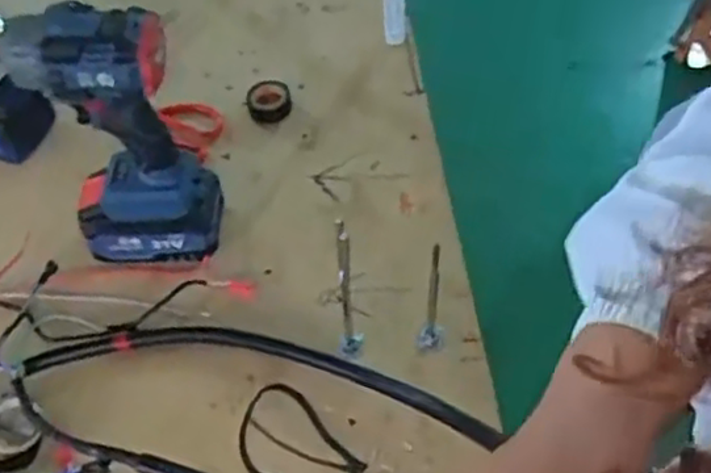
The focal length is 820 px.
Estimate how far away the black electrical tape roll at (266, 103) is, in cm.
88.5
